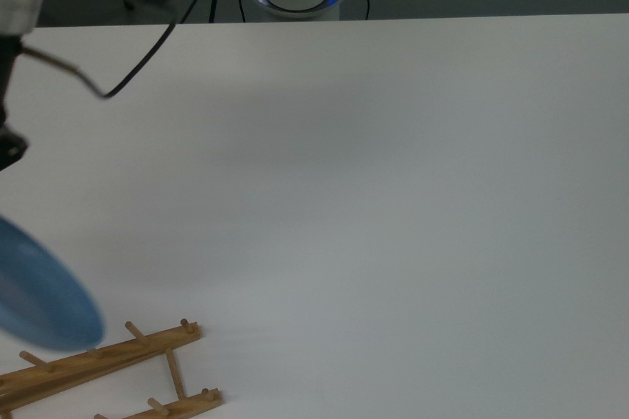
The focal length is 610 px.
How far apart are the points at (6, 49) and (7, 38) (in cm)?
3.2
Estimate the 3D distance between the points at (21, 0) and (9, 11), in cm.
1.2
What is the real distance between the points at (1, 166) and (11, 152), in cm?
1.5
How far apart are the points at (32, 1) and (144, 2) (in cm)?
10.0
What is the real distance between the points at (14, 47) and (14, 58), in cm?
1.4
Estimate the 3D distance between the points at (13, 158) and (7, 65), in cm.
7.8
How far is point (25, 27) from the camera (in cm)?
47.1
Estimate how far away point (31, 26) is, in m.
0.479
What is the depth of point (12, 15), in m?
0.455
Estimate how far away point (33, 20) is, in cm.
47.8
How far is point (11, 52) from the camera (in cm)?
48.0
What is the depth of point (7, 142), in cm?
51.8
